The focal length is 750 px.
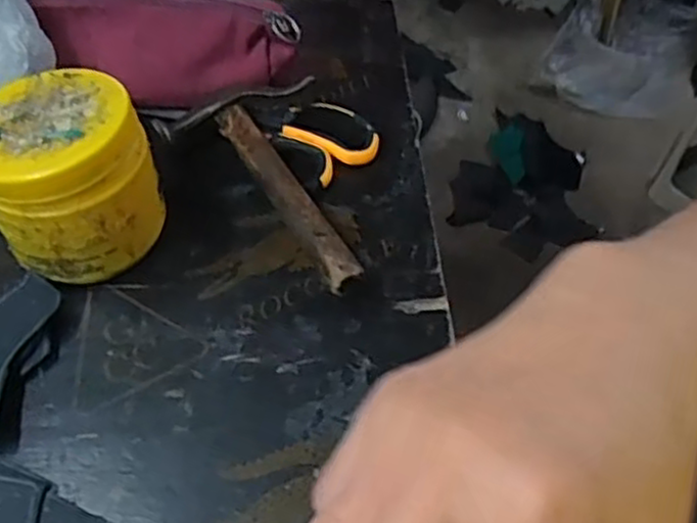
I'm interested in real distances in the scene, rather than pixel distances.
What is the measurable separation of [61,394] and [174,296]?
0.274 ft

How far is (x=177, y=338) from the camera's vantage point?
425 millimetres

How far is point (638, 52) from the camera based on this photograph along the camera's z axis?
1674 mm

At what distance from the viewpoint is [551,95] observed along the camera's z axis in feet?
5.323

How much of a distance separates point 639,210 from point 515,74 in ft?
1.561

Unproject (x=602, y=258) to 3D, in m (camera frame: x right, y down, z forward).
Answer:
(0.080, -0.001, 0.242)

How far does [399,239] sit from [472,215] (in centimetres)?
103.6

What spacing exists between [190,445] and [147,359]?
0.199 ft

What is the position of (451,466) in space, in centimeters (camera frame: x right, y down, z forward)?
(2.4, 4.8, 17.9)

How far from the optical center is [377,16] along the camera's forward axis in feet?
2.023

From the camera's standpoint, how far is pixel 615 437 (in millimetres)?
184

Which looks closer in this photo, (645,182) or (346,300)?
(346,300)

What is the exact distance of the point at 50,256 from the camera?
0.417 metres

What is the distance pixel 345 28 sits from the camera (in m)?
0.612

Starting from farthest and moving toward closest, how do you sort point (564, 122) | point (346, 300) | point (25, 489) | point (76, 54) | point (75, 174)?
point (564, 122) → point (76, 54) → point (346, 300) → point (75, 174) → point (25, 489)

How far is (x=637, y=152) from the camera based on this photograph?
1.507 meters

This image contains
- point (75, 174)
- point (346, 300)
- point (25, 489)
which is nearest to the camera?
point (25, 489)

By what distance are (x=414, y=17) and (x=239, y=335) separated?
61.06 inches

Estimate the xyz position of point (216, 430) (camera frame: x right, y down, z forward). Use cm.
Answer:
(-6.8, 8.7, 38.9)

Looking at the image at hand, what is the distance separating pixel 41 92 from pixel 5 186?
69mm

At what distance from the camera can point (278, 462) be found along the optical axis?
378mm

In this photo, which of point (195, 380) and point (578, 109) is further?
point (578, 109)

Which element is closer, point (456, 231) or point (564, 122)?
point (456, 231)
